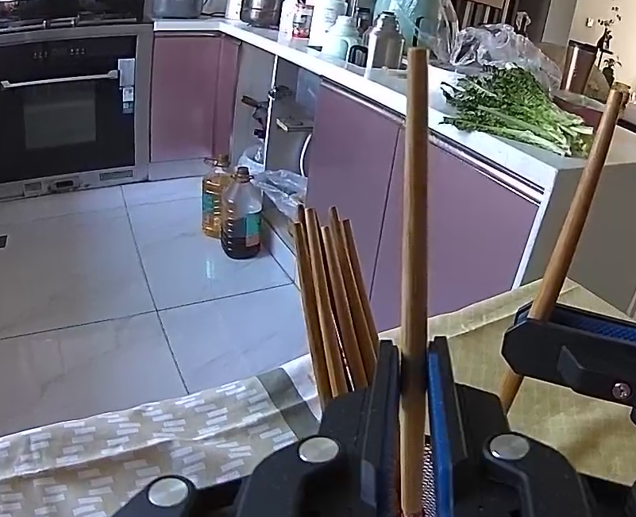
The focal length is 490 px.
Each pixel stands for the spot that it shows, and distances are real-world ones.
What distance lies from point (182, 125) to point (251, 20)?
2.025 feet

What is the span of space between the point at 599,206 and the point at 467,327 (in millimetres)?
512

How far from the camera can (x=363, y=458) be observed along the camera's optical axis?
0.078m

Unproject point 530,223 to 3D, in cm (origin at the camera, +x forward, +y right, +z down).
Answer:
(73.3, 34.0, -5.5)

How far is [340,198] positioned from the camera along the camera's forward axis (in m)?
1.324

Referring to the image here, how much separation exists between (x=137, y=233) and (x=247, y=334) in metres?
0.740

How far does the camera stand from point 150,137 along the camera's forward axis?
219.5 centimetres

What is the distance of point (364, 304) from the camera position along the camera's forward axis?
0.728 ft

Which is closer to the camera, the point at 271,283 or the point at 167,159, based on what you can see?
the point at 271,283

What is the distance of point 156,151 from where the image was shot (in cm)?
224.4

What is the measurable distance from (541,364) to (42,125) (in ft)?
7.551

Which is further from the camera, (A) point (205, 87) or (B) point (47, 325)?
(A) point (205, 87)

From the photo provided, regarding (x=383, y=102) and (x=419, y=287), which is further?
(x=383, y=102)

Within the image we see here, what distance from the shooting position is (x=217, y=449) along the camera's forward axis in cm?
31.2

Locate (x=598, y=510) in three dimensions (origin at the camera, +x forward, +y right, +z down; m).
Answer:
(0.062, 0.043, 0.042)

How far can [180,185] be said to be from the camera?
90.89 inches

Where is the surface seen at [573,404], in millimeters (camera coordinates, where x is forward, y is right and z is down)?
(359, 210, 128)

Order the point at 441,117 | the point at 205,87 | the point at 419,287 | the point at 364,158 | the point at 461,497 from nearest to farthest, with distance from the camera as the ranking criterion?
the point at 461,497 → the point at 419,287 → the point at 441,117 → the point at 364,158 → the point at 205,87

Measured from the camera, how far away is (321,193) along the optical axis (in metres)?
1.421

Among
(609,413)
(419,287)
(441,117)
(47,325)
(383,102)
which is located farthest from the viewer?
(47,325)

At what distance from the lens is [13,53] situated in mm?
1674

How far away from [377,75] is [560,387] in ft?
3.106

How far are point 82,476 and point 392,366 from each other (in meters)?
0.268
